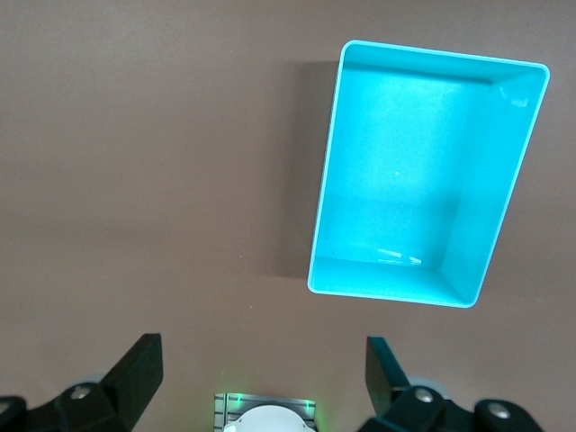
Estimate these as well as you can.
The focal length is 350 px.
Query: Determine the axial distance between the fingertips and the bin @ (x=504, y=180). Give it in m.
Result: 0.276 m
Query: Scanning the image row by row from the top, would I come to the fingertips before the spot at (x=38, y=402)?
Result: yes
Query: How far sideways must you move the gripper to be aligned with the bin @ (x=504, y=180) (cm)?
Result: 28.1 cm to the right
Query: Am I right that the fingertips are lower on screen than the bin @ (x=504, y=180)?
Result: yes
